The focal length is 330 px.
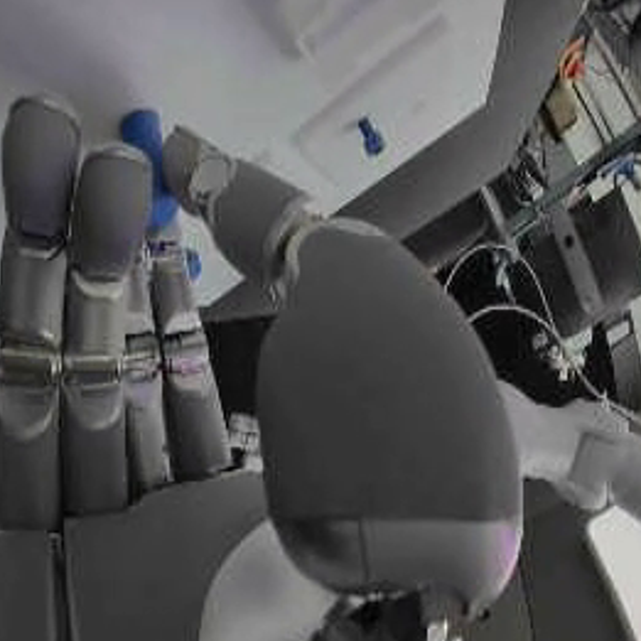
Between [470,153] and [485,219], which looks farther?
[485,219]

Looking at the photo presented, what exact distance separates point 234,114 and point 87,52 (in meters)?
0.082

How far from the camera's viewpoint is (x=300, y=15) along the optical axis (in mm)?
118

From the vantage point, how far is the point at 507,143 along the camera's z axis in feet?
1.517

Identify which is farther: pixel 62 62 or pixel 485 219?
pixel 485 219

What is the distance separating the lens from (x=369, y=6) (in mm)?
127

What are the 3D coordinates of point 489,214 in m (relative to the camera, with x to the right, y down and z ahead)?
(0.636, -0.290, 1.141)

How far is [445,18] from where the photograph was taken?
0.513 feet

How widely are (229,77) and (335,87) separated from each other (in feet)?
0.221

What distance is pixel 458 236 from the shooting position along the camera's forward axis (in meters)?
1.308

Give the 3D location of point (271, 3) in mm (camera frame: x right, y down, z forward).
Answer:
(-14, -101, 107)

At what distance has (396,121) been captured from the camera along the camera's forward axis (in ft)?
0.751

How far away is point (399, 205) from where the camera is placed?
46.0 centimetres

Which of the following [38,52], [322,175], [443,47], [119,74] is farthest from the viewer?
[322,175]

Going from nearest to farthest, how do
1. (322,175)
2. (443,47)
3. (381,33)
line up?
1. (381,33)
2. (443,47)
3. (322,175)

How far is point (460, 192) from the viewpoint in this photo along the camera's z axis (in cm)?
59.6

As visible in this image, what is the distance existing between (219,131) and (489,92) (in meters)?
0.273

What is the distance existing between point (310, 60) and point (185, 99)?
6.4 cm

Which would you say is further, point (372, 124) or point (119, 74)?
point (372, 124)

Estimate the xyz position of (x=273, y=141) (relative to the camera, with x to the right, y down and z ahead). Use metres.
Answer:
(-0.026, -0.088, 0.189)

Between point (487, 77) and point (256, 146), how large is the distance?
0.212m

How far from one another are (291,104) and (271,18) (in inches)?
2.16

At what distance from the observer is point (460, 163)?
0.434m
